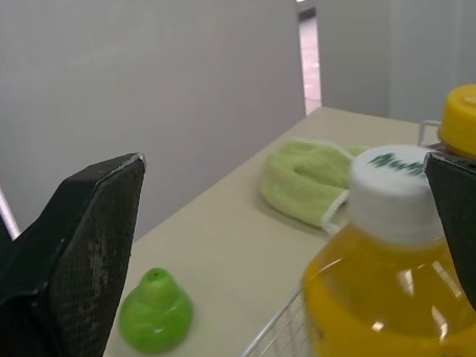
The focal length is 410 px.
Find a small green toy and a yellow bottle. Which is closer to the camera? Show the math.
Small green toy: at (158, 311), depth: about 38.7 cm
Yellow bottle: at (389, 313), depth: about 10.9 cm
Compare the depths: 10.9 < 38.7
Closer to the camera: yellow bottle
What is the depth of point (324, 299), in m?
0.120
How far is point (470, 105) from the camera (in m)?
0.129
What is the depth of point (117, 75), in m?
0.655
